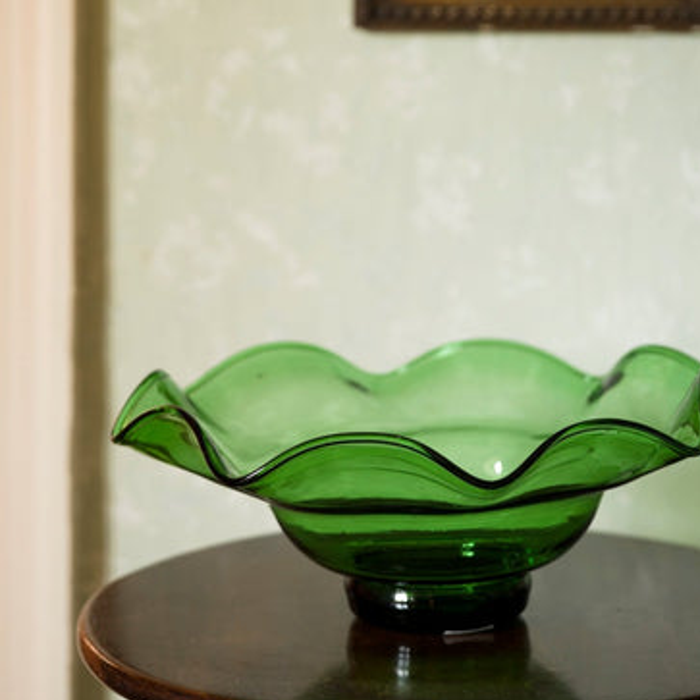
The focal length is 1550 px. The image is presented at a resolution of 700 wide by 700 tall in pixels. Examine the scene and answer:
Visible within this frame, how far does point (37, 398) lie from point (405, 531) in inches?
26.2

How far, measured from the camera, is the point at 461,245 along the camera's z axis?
1755mm

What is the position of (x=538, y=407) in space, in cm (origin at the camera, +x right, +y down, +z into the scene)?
(19, 6, 155)

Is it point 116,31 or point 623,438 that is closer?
point 623,438

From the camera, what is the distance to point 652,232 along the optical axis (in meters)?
1.76

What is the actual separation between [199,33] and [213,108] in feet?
0.28

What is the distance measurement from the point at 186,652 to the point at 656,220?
0.84 meters

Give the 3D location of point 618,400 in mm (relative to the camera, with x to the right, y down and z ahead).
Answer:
(258, 48, 1492)

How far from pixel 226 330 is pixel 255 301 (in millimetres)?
46

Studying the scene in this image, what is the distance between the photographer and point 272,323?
5.75 ft

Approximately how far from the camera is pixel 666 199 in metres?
1.76

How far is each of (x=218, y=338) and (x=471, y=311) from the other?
289mm

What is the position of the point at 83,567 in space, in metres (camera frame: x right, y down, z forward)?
(-0.30, 0.25, 1.77)

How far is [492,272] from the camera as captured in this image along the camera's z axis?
5.77ft

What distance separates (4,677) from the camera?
5.87ft

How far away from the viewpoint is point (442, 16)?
1.71 m

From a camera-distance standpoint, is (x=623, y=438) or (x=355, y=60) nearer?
(x=623, y=438)

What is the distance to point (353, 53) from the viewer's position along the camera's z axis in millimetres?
1726

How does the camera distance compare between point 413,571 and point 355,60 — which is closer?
point 413,571

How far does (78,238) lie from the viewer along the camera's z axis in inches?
68.5

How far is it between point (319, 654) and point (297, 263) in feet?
2.17
